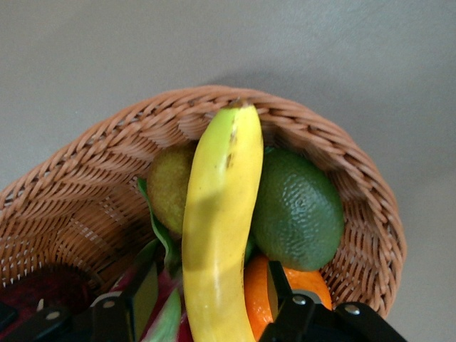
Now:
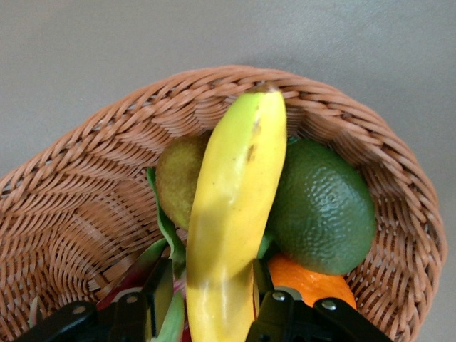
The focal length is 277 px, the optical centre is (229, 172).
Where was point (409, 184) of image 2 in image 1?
[370, 189]
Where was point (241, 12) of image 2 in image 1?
[221, 31]
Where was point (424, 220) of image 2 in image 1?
[385, 221]
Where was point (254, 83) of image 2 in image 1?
[229, 101]
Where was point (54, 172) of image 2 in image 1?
[52, 182]
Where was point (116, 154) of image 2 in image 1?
[109, 164]
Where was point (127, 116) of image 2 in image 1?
[117, 131]
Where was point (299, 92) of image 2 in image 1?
[269, 109]
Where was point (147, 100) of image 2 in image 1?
[135, 117]
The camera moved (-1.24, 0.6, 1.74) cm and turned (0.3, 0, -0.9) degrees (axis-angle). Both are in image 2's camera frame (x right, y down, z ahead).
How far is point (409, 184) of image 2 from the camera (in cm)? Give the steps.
Match in image 1: (370, 189)
Lens distortion: small
With the camera's turn undone = (370, 189) rotated by (-0.3, 0, 0.9) degrees = (370, 193)
Shift in x = 370 - 409 = -39 px
Pixels from centre = 370 - 229 = 141 px
Depth = (focal length × move right - pixels from centre × move ahead) / shift = (277 × (-1.24) - 141 × 1.74) / (-39) = (-343.48 - 245.34) / (-39) = -588.82 / (-39) = 15.1 cm
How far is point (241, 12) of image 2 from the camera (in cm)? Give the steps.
Match in image 1: (221, 31)
Lens distortion: small
With the camera's turn undone = (221, 31) rotated by (-0.3, 0, 0.9) degrees = (223, 33)
Shift in y = 33 - 12 = 21 px
Pixels from centre = 33 - 172 = -139 px
Depth = (focal length × move down - pixels from centre × move ahead) / shift = (277 × 0.6 - (-139) × 1.74) / 21 = (166.2 - (-241.86)) / 21 = 408.06 / 21 = 19.4 cm
